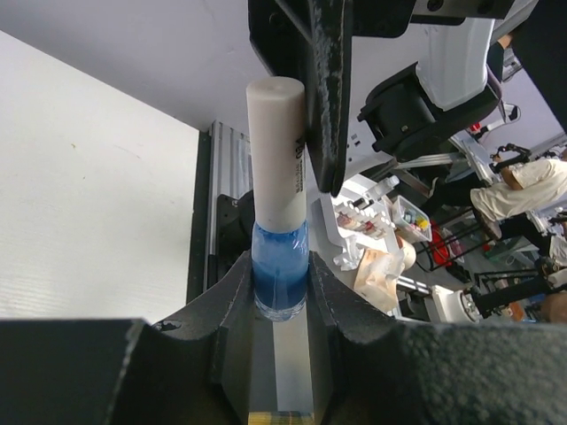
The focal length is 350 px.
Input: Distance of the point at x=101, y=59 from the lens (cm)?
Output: 65.1cm, roughly.
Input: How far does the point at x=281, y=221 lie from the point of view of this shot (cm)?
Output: Looks like 10.8cm.
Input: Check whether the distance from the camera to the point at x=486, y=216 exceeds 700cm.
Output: no
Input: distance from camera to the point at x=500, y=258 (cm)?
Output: Close to 432.1cm.
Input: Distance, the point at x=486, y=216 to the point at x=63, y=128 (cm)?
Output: About 319.1cm apart.
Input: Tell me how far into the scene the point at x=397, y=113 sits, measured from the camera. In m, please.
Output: I'd estimate 0.427m.
